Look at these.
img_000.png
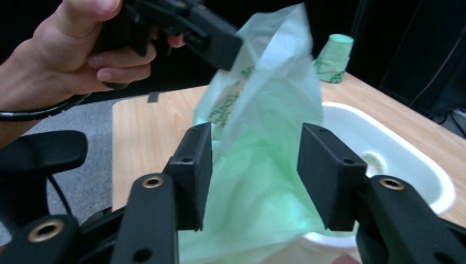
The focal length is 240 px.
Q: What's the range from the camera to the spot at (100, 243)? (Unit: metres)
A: I'd estimate 0.064 metres.
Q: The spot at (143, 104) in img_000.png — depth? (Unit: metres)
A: The spot at (143, 104) in img_000.png sits about 0.514 metres away.
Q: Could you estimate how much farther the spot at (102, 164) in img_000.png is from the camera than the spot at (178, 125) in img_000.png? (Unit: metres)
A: I'd say 0.752 metres.
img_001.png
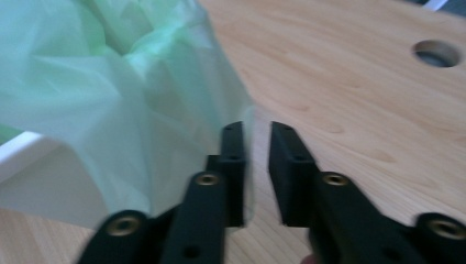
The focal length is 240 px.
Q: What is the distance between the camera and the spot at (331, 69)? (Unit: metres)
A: I'd estimate 0.283 metres.
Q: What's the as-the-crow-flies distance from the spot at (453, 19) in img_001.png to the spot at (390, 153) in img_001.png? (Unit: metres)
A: They're about 0.233 metres apart.
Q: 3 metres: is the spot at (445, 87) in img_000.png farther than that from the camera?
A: no
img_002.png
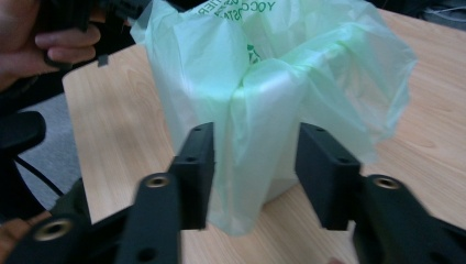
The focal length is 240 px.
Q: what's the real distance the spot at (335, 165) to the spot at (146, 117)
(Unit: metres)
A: The distance is about 0.329 metres.
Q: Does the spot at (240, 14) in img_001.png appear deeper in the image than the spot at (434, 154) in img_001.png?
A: yes
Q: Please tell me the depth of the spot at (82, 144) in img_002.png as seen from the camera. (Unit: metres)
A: 0.343 metres or so.
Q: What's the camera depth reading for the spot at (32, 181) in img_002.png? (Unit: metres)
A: Maybe 1.143 metres.
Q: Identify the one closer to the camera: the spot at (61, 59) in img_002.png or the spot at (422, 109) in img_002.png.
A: The spot at (61, 59) in img_002.png is nearer the lens.
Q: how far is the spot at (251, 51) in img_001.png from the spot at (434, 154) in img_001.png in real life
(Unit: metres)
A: Approximately 0.227 metres.
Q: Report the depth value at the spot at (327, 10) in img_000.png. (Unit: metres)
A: Roughly 1.220 metres from the viewpoint.
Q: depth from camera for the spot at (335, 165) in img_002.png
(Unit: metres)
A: It's 0.074 metres away.
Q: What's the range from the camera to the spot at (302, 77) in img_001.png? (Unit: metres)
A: 0.280 metres from the camera.
